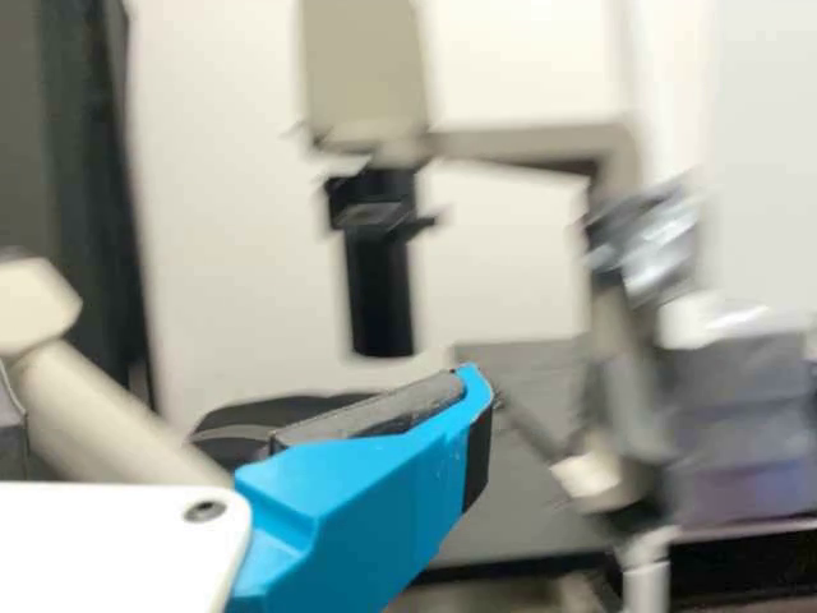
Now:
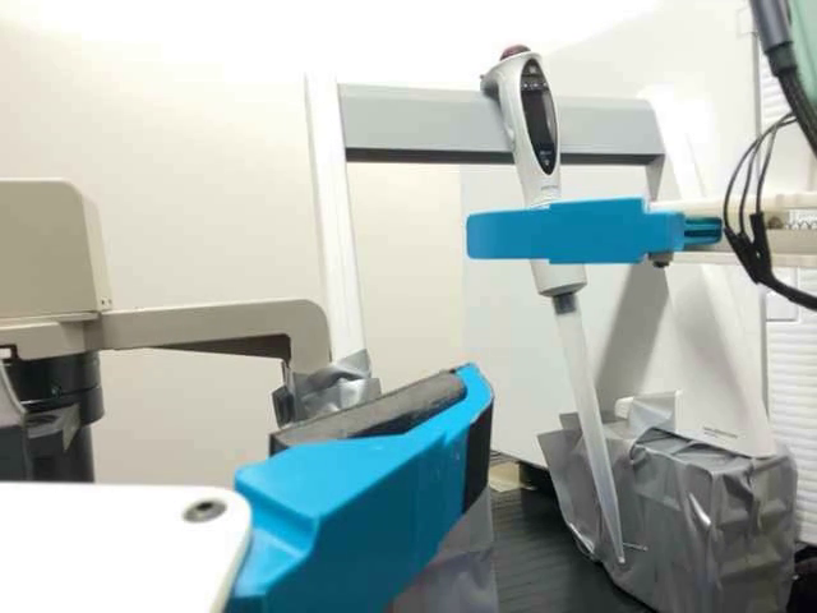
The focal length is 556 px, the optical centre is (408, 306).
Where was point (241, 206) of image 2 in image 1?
[439, 92]
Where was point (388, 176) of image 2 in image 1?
[593, 53]
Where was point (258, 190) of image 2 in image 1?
[456, 74]
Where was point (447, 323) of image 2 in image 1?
hidden
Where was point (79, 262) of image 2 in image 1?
[421, 69]
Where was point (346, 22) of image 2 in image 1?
out of view
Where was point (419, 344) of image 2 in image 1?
hidden
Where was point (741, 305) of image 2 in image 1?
out of view
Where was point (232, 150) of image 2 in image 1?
[432, 31]
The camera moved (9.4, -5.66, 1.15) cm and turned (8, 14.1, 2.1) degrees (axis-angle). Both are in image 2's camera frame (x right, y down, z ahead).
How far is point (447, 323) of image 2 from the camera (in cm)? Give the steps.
Match in image 1: hidden, so can't triangulate
Estimated depth ~ 113.0 cm
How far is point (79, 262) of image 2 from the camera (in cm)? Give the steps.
Match in image 1: (421, 69)
Lens distortion: small
With the camera's turn undone = (421, 69) rotated by (-8, -14.1, -2.1) degrees = (277, 154)
Parallax in x = 277 - 79 = 198 px
Pixels from centre = 277 - 408 = -131 px
Depth = (focal length * move right - pixels from centre * move ahead) / parallax = (556 * 9.4 - (-131) * 1.15) / 198 = (5226.4 - (-150.65)) / 198 = 5377.05 / 198 = 27.2 cm
